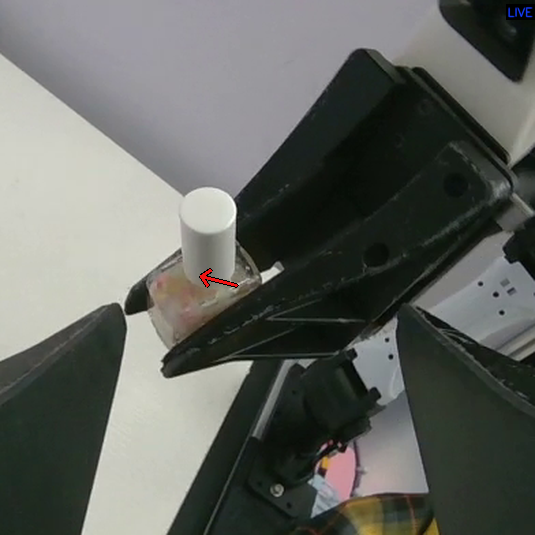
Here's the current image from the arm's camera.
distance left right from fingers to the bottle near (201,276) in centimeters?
Left by 1.8 cm.
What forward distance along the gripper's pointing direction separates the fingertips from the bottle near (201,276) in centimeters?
1.6 cm.
